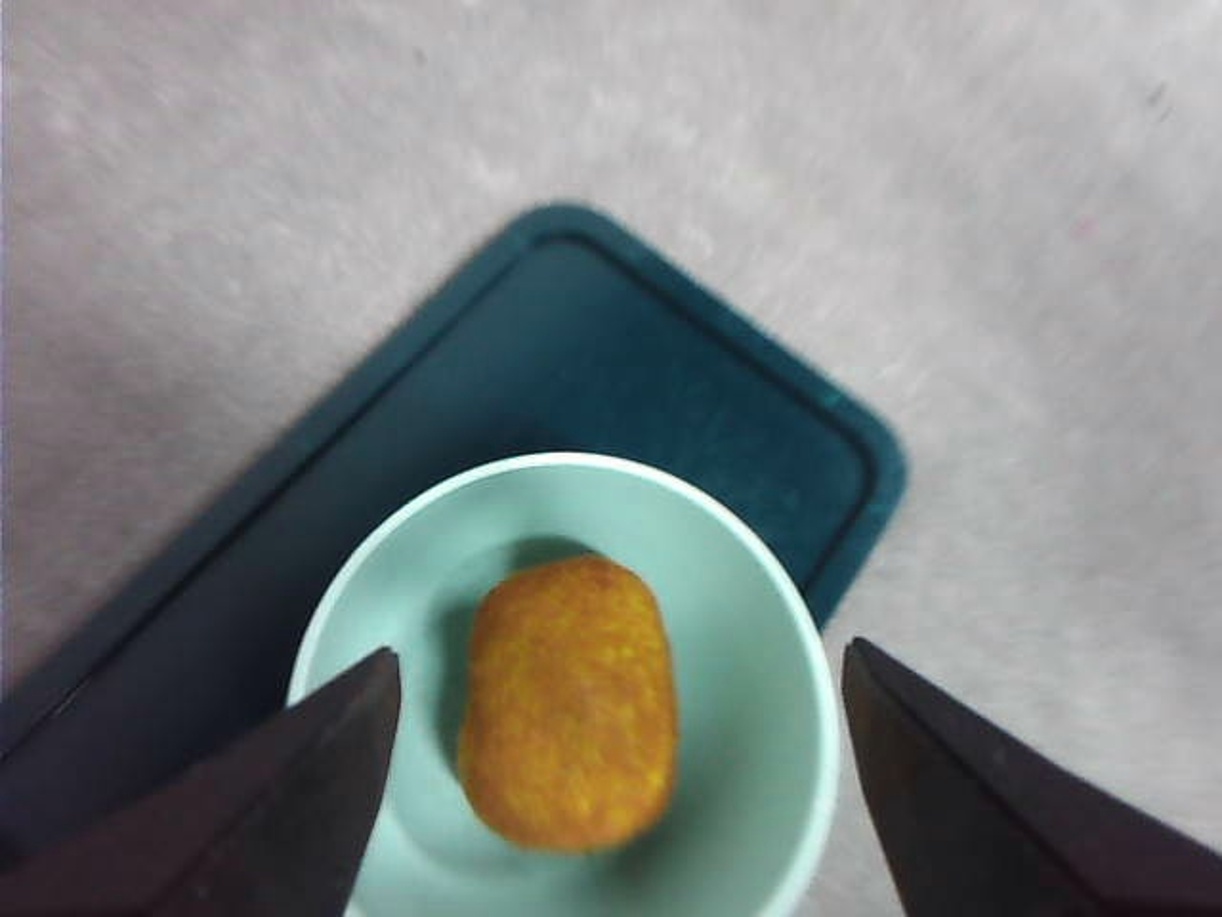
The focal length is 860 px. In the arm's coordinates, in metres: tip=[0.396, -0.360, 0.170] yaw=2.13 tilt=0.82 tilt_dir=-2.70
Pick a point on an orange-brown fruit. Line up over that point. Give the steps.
Orange-brown fruit: at (569, 726)
Spot straight below the gripper: (585, 748)
Gap right in the image ≈ -0.004 m
Gap up in the image ≈ 0.005 m
Image right, in the arm's axes = (cos(yaw), sin(yaw)) = (cos(2.13), sin(2.13)) = (-0.531, 0.848)
Image up, in the arm's axes = (-sin(yaw), cos(yaw)) = (-0.848, -0.531)
Move = gap right · image right + gap up · image up = -0.004 · (-0.531, 0.848) + 0.005 · (-0.848, -0.531) = (-0.002, -0.006) m
Target = tip + move = (0.396, -0.360) + (-0.002, -0.006) = (0.394, -0.366) m
Distance to move = √((-0.002)² + (-0.006)²) = 0.006 m
Lined up to begin with (within 0.02 m)? 0.006 < 0.02, so yes
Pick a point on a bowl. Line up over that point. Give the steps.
Bowl: at (736, 845)
Spot straight below the gripper: (585, 748)
Gap right in the image ≈ 0.038 m
Gap up in the image ≈ -0.019 m
Image right, in the arm's axes = (cos(yaw), sin(yaw)) = (cos(2.13), sin(2.13)) = (-0.531, 0.848)
Image up, in the arm's axes = (-sin(yaw), cos(yaw)) = (-0.848, -0.531)
Move = gap right · image right + gap up · image up = 0.038 · (-0.531, 0.848) + (-0.019) · (-0.848, -0.531) = (-0.004, 0.042) m
Target = tip + move = (0.396, -0.360) + (-0.004, 0.042) = (0.392, -0.318) m
Distance to move = √((-0.004)² + 0.042²) = 0.042 m
Lined up to begin with (within 0.02 m)? 0.042 ≥ 0.02, so no
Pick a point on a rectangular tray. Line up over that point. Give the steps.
Rectangular tray: at (566, 339)
Spot straight below the gripper: (585, 748)
Gap right in the image ≈ -0.005 m
Gap up in the image ≈ 0.137 m
Image right, in the arm's axes = (cos(yaw), sin(yaw)) = (cos(2.13), sin(2.13)) = (-0.531, 0.848)
Image up, in the arm's axes = (-sin(yaw), cos(yaw)) = (-0.848, -0.531)
Move = gap right · image right + gap up · image up = -0.005 · (-0.531, 0.848) + 0.137 · (-0.848, -0.531) = (-0.114, -0.077) m
Target = tip + move = (0.396, -0.360) + (-0.114, -0.077) = (0.282, -0.437) m
Distance to move = √((-0.114)² + (-0.077)²) = 0.138 m
Lined up to begin with (within 0.02 m)? 0.138 ≥ 0.02, so no
